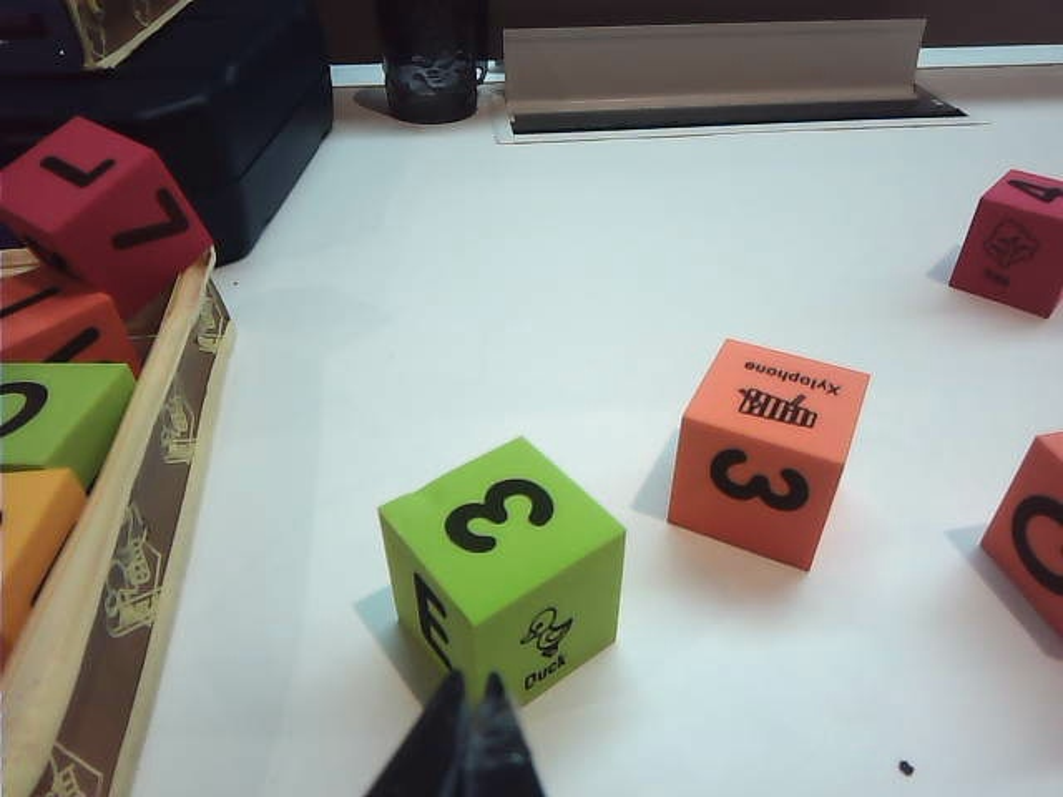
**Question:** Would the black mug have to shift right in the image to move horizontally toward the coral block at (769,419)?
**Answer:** yes

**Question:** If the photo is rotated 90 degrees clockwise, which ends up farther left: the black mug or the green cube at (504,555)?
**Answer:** the green cube

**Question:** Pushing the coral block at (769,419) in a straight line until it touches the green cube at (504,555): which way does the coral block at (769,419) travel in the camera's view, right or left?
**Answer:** left

